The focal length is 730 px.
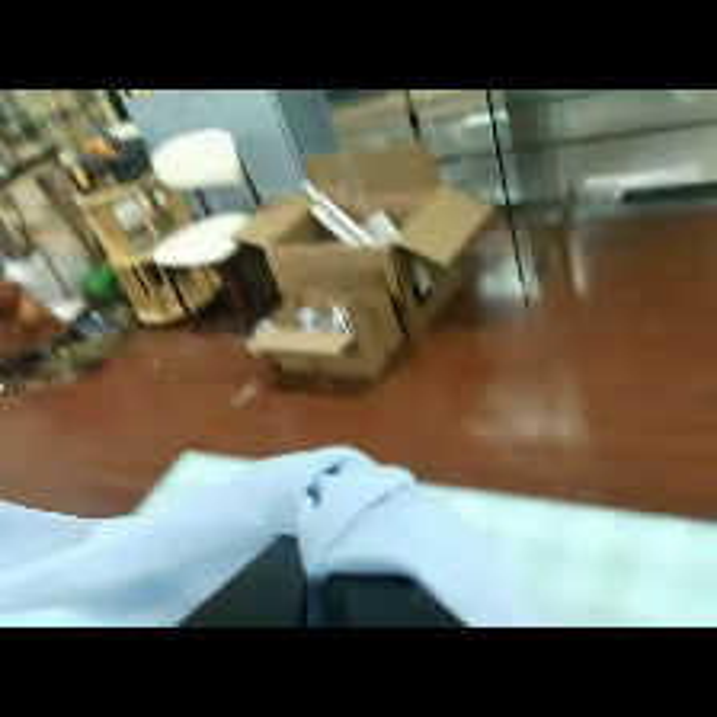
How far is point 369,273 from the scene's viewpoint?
213.9 centimetres

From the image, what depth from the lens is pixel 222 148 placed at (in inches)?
98.10

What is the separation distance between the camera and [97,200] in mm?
2828

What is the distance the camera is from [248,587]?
14.8cm

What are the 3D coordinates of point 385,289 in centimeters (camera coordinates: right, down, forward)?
(22.0, -32.3, 215.2)

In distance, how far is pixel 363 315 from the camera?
2.129m

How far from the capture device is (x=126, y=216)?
9.425 ft

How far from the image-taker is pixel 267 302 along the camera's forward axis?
9.022 feet

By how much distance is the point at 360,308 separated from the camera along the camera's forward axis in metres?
2.116

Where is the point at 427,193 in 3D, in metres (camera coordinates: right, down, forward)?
(0.358, -0.632, 2.254)

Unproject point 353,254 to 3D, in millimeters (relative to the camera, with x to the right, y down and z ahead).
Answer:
(125, -422, 2132)

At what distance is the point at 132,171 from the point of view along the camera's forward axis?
2.762 m
